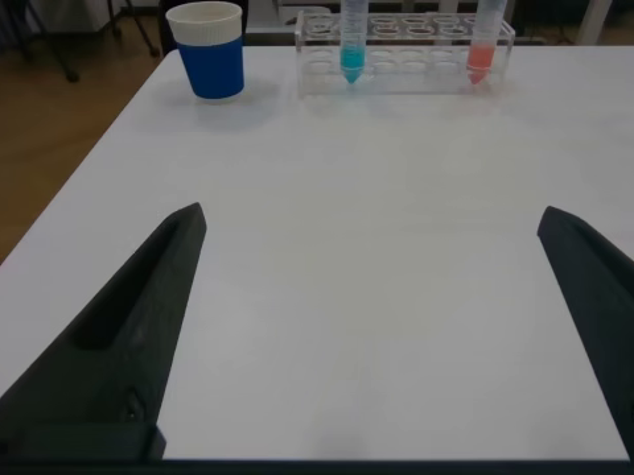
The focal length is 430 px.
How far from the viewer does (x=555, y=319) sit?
0.264 metres

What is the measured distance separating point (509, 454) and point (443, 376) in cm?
5.0

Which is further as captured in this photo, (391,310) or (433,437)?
(391,310)

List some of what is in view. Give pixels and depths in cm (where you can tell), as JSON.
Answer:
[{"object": "clear rack", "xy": [400, 69]}, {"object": "blue paper cup", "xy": [210, 49], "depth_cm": 44.3}]

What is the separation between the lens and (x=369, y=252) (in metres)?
0.314

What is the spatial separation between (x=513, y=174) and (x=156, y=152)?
337 mm

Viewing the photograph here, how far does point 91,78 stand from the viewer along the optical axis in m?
2.337

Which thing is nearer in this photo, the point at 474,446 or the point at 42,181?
the point at 474,446

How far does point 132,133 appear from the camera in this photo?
1.469 ft

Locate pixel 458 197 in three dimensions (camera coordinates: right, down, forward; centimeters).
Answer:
(12.1, -3.4, 35.7)

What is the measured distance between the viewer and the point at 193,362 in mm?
255

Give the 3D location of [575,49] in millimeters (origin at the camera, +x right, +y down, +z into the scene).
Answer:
(373, -272, 591)

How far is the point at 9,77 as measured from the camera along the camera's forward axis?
2.390 metres

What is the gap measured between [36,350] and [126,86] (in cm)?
231.5

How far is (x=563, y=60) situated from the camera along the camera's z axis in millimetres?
566

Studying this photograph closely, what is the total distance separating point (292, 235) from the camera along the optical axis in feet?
1.081

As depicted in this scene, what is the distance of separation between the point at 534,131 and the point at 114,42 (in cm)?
298.0

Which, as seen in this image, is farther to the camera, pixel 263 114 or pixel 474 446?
pixel 263 114
